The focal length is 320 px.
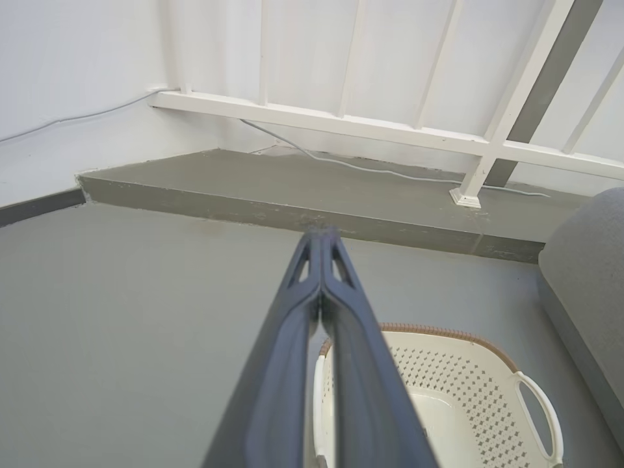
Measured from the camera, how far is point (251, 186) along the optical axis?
82.6cm

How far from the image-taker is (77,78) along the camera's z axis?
0.638 meters

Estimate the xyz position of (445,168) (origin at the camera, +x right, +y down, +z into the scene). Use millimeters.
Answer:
(461, -227, 1086)

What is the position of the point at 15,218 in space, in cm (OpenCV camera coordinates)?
(-70.1, -3.7, 71.3)

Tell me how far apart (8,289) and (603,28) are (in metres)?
1.508

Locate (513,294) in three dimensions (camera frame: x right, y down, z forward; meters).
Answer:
(0.478, 0.144, 0.752)

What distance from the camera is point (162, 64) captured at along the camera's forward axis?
72.7cm

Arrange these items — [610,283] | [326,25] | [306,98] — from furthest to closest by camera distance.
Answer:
[306,98], [326,25], [610,283]

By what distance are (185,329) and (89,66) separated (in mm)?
587

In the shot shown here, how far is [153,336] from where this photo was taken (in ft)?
1.829

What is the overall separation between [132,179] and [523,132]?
1134mm

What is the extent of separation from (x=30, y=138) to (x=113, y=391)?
566 millimetres

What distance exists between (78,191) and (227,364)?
60.7 centimetres

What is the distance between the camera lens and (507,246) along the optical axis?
0.820 meters

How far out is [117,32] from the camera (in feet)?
2.078

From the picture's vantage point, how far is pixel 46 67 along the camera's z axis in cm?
59.4

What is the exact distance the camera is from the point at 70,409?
0.452 meters

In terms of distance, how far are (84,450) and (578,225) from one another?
0.893 meters

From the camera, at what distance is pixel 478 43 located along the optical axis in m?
0.865

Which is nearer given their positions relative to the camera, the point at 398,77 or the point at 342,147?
the point at 398,77

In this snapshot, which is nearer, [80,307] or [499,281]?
[80,307]

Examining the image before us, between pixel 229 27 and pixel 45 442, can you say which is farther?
pixel 229 27

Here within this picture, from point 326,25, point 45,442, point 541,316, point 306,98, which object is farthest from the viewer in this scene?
point 306,98
